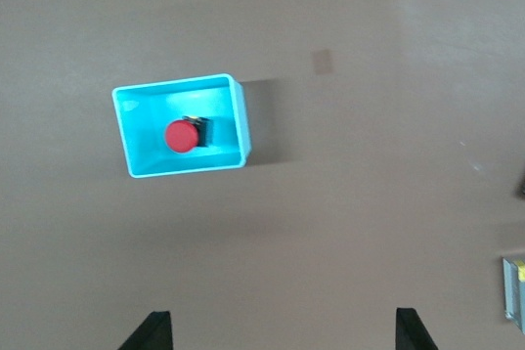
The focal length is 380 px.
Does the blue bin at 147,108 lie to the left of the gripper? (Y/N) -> Y
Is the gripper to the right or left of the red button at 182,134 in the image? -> right
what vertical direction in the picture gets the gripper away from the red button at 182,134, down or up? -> down
